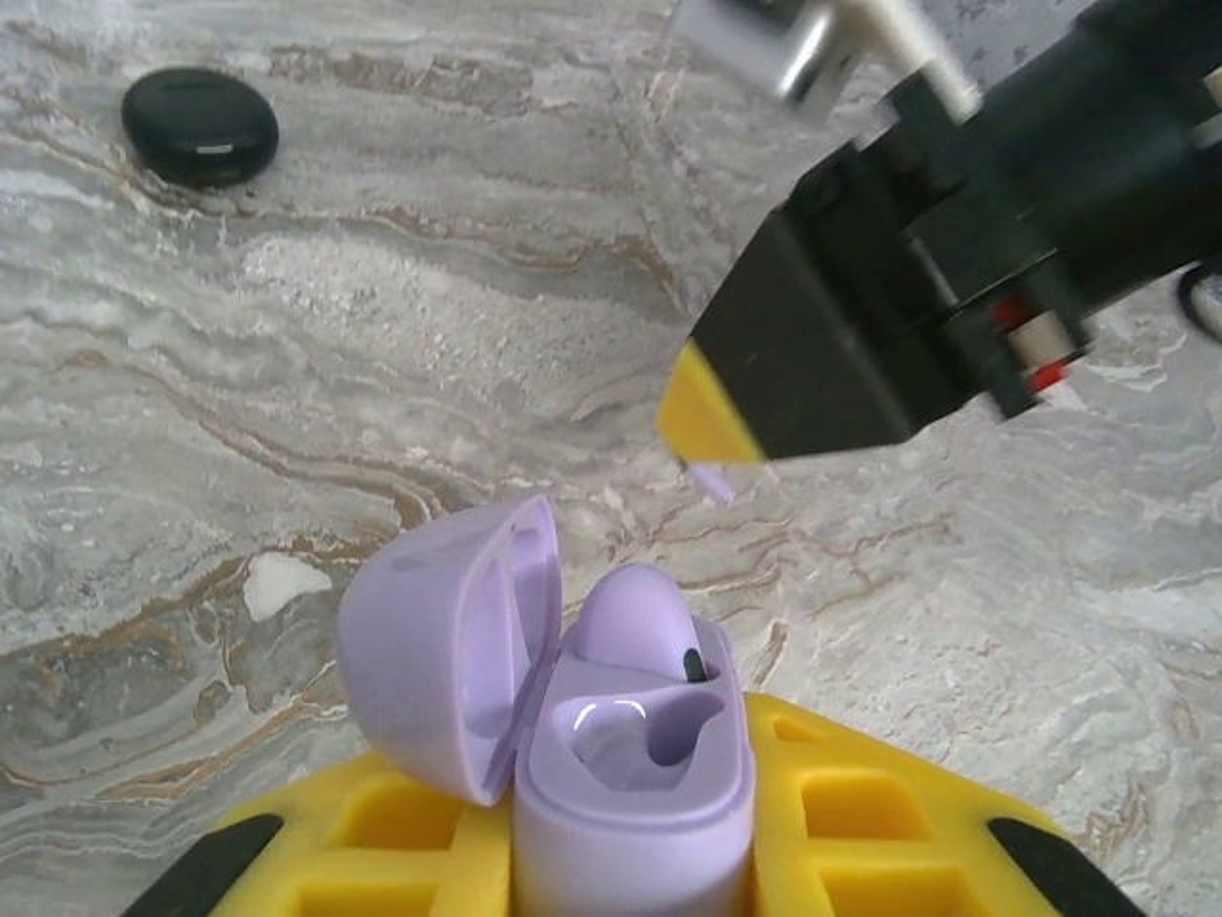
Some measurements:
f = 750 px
1. If a cord tied at the lens exactly reached the glossy lilac earbud at column 634, row 621, would it be too short for the black round puck?
yes
2. Which side of the black round puck, left or right, should a spoon go if it must sit between the black round puck and the glossy lilac earbud at column 634, row 621 in the picture?
right
3. Suppose the glossy lilac earbud at column 634, row 621 and the lid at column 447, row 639 swapped positions. From the camera's view, which side of the lid would the glossy lilac earbud at column 634, row 621 sit on, right or left?
left
4. Tap the lid on its side nearest the black round puck. Does it scoot right or left as the camera sees it?
right
5. In a depth image where larger numbers mean farther from the camera, which would have the smaller value, the glossy lilac earbud at column 634, row 621 or the black round puck?
the glossy lilac earbud
6. Would the claim that the black round puck is smaller than the glossy lilac earbud at column 634, row 621 be incorrect for the real objects?
yes
